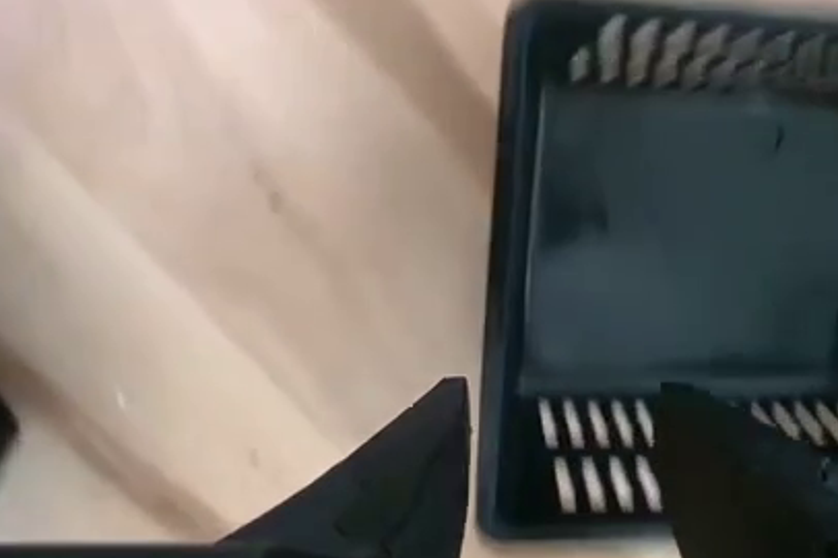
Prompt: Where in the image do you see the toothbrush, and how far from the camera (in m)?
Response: I don't see a toothbrush.

